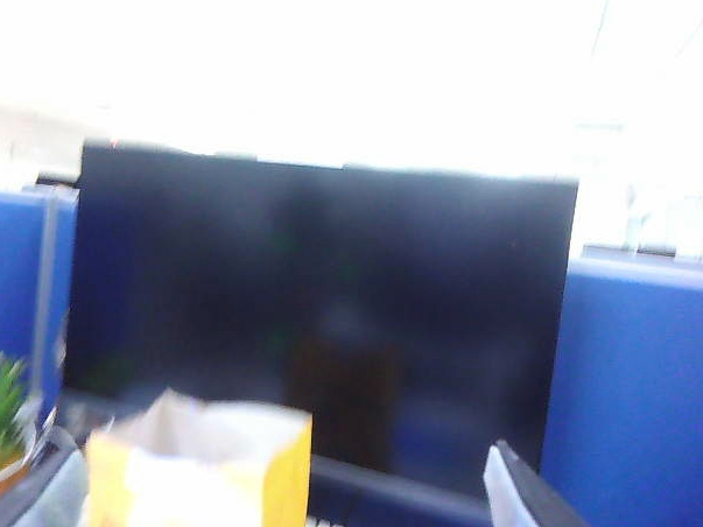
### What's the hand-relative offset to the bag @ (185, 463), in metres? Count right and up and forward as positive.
-0.103, -0.250, +0.179

